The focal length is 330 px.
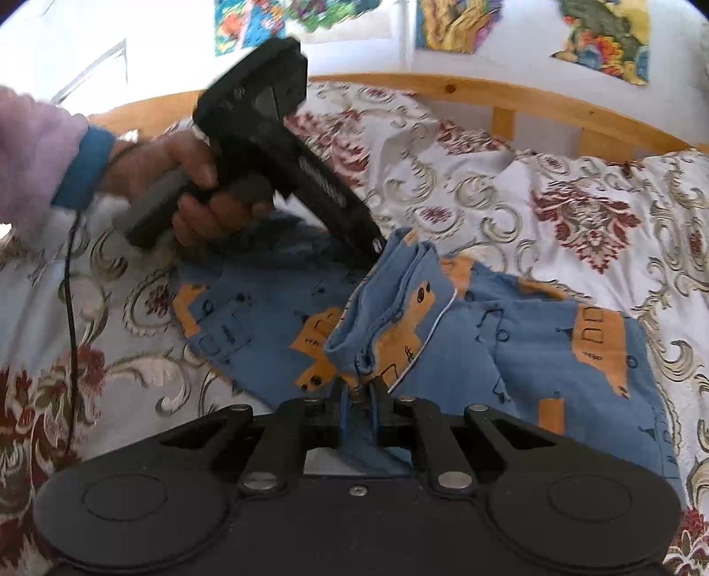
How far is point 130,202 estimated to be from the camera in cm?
22.0

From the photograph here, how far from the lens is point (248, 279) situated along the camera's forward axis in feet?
0.840

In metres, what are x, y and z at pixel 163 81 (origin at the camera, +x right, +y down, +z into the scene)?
(-0.636, -0.723, 0.753)

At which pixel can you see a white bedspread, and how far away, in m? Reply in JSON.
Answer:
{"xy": [553, 186], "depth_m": 0.380}

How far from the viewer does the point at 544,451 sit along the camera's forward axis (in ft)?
0.198

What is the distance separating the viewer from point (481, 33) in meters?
0.473

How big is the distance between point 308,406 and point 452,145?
0.515m

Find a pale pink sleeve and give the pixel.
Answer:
(35, 146)

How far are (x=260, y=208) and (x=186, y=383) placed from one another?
0.129m

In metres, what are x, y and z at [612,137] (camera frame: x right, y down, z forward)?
(0.490, -0.323, 0.439)

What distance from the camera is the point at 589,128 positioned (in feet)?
1.489

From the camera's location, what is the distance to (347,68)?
61.0 centimetres

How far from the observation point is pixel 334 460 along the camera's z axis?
153 millimetres

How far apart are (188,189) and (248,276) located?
0.086 metres

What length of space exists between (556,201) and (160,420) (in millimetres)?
457

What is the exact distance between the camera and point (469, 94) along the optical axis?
0.515 m

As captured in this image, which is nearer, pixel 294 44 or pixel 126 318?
pixel 294 44

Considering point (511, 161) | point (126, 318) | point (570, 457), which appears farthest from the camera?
point (511, 161)

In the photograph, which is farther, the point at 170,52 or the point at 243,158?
the point at 170,52
